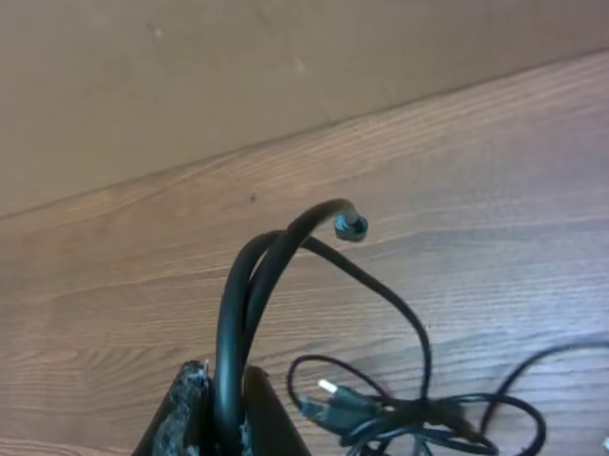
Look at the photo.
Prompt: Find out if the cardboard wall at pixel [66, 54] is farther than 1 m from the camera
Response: Nope.

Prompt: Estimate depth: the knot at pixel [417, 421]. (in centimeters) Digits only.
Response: 44.4

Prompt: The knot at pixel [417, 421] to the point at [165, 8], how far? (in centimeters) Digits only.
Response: 43.3

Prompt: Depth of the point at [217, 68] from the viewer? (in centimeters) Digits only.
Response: 48.6

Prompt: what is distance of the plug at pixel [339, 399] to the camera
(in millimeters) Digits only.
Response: 475

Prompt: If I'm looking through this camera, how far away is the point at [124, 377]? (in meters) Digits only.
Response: 0.595

